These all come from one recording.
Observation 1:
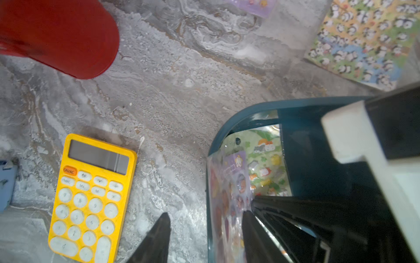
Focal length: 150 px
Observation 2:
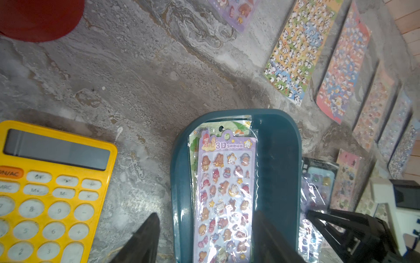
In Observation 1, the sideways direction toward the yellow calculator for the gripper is left.
